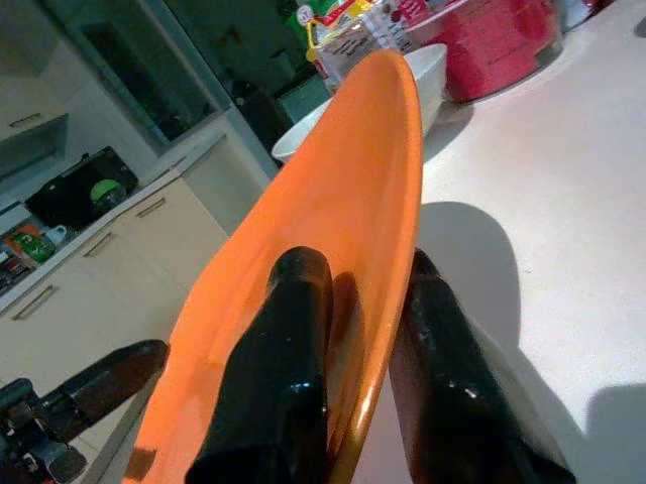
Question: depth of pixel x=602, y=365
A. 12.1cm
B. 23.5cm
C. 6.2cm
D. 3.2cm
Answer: A. 12.1cm

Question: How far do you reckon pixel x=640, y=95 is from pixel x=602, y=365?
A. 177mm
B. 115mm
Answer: A. 177mm

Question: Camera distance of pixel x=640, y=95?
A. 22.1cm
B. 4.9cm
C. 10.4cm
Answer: A. 22.1cm

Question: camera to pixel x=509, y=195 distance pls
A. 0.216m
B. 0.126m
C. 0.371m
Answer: A. 0.216m

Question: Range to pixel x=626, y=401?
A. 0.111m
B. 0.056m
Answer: A. 0.111m

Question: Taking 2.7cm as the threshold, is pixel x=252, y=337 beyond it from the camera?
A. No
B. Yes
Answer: B. Yes

